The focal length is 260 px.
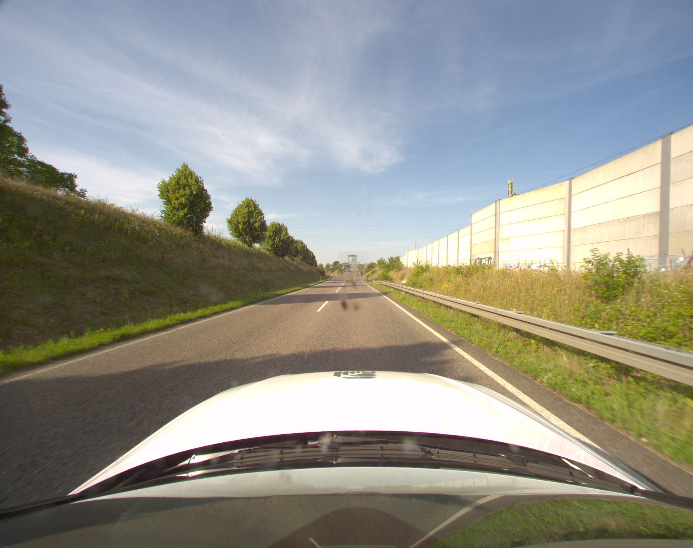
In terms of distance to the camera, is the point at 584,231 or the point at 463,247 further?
the point at 463,247

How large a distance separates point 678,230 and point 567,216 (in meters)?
5.87

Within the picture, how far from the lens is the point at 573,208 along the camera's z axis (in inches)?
610

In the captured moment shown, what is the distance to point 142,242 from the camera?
16.2 metres

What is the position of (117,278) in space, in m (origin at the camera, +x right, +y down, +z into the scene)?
(-10.29, 0.26, 11.41)

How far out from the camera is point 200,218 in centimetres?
2430

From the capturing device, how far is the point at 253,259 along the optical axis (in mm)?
32293

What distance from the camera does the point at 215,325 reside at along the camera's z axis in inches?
311

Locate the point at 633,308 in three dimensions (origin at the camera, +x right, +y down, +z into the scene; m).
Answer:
(6.42, 0.80, 5.90)

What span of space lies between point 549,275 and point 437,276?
41.7 ft

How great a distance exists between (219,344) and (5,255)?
926cm

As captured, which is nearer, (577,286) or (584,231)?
(577,286)

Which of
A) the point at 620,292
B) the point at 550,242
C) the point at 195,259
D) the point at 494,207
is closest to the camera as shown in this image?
the point at 620,292

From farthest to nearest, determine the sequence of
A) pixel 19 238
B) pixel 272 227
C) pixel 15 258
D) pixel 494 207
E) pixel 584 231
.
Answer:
1. pixel 272 227
2. pixel 494 207
3. pixel 584 231
4. pixel 19 238
5. pixel 15 258

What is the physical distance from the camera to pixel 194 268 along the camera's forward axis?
59.0 feet

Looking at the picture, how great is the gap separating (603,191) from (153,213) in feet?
94.9

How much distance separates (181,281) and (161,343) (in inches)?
438

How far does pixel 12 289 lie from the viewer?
7.73 metres

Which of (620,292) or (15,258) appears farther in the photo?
(15,258)

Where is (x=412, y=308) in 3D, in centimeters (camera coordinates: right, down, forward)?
(258, 152, 1094)

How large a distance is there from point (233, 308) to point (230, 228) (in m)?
30.7

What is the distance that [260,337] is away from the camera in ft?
20.7

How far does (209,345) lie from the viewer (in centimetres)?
559
